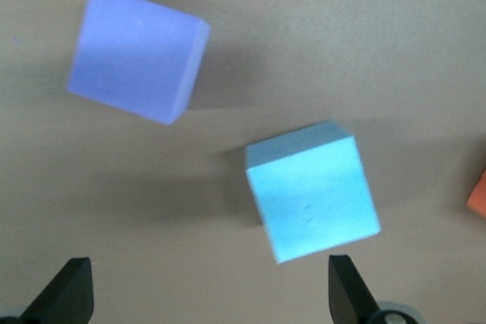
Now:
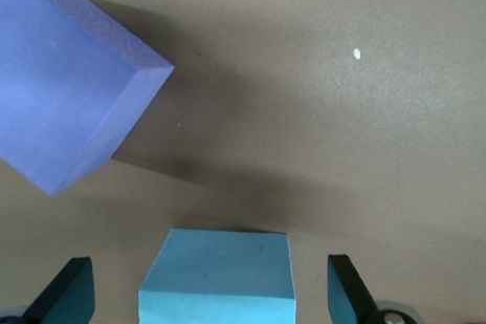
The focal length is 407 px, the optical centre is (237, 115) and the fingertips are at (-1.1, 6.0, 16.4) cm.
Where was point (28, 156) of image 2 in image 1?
[145, 102]
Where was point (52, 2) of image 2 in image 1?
out of view
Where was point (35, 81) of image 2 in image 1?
[134, 51]
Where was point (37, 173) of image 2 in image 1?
[154, 112]
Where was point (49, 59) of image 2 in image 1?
[140, 33]
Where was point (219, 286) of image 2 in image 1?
[298, 151]
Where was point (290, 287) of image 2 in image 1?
[346, 135]
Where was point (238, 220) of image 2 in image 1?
[291, 123]
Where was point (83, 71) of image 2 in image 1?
[165, 33]
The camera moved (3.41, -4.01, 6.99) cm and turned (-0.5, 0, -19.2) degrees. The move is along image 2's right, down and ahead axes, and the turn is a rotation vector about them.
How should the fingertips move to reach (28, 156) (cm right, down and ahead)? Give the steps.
Same point in image 1: (145, 102)
Lens distortion: small
Without the rotation = (145, 102) rotated by (0.5, 0, 19.2) degrees = (155, 69)
Parallax in x = 155 - 28 = 127 px
Pixels from centre = 155 - 237 = -82 px
Depth = (focal length · move right - pixels from centre · move ahead) / parallax = (407 · 3.41 - (-82) · 6.99) / 127 = (1387.87 - (-573.18)) / 127 = 1961.05 / 127 = 15.4 cm
Right of the camera = (x - centre x) · depth / focal length = (28 - 237) · 15.4 / 407 = -7.9 cm
Down from the camera = (y - centre y) · depth / focal length = (156 - 115) · 15.4 / 407 = 1.6 cm
Offset = (right, down, depth) - fingertips = (-7.9, 1.6, 15.4) - (-1.1, 6.0, 16.4) = (-6.8, -4.4, -1.0) cm
Between the fingers? no
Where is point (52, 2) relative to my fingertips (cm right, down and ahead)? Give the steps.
Same point in image 1: out of view, so can't triangulate
Depth ≈ 14.6 cm
Right of the camera = (x - centre x) · depth / focal length = (52 - 237) · 14.6 / 407 = -6.6 cm
Down from the camera = (y - centre y) · depth / focal length = (2 - 115) · 14.6 / 407 = -4.1 cm
Offset = (right, down, depth) - fingertips = (-6.6, -4.1, 14.6) - (-1.1, 6.0, 16.4) = (-5.5, -10.1, -1.8) cm
Between the fingers? no
